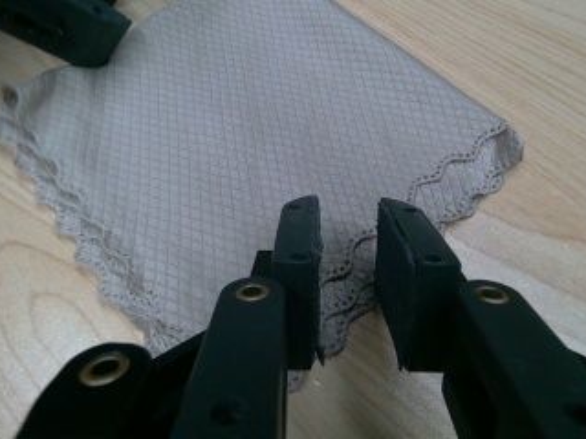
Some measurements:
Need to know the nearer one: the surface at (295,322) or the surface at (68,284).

surface at (295,322)

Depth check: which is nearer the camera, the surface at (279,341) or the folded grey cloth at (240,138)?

surface at (279,341)

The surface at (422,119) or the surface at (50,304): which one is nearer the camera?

surface at (50,304)

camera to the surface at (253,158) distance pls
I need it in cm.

13.1

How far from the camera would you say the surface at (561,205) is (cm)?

11.6

